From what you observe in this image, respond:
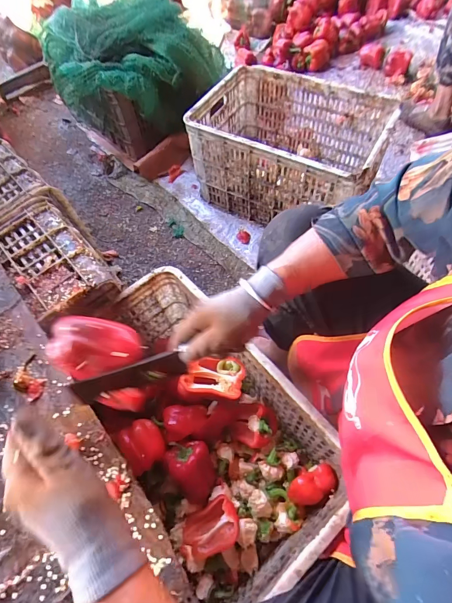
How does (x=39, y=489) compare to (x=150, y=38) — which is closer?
(x=39, y=489)

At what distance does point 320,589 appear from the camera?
36.5 cm

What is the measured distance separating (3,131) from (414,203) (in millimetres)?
1634

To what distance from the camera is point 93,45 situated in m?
1.014

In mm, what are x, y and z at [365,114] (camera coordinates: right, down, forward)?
(404, -539, 948)

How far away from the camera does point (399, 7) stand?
153.6 centimetres

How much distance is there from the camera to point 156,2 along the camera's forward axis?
108.7 cm

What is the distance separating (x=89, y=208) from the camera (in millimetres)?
1191

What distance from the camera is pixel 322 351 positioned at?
519 millimetres

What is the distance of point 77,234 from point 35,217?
9.8 cm

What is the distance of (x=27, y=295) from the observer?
58.7 centimetres

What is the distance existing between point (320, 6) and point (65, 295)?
175.4 cm

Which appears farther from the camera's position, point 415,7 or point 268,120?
point 415,7

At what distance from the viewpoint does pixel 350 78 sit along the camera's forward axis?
56.72 inches

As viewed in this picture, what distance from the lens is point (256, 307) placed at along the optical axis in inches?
15.26

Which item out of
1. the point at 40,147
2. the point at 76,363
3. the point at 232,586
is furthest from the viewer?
the point at 40,147

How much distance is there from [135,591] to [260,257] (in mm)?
397

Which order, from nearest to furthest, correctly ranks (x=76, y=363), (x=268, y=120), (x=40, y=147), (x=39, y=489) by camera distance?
(x=39, y=489) → (x=76, y=363) → (x=268, y=120) → (x=40, y=147)

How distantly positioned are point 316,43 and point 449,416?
1722 millimetres

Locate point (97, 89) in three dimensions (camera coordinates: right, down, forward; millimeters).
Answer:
(-419, -690, 1067)

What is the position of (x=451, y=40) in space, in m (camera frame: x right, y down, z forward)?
(0.704, -0.815, 1.025)

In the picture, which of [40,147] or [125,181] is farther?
[40,147]

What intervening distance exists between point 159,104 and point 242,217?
505 mm
